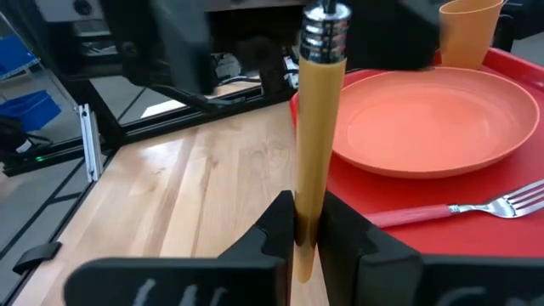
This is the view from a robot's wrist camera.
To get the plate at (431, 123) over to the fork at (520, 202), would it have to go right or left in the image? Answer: right
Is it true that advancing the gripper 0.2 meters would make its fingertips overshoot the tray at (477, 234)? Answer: yes
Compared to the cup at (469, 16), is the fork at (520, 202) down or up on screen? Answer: down
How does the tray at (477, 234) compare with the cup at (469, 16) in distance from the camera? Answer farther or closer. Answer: closer
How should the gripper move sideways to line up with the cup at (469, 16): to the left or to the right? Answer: right
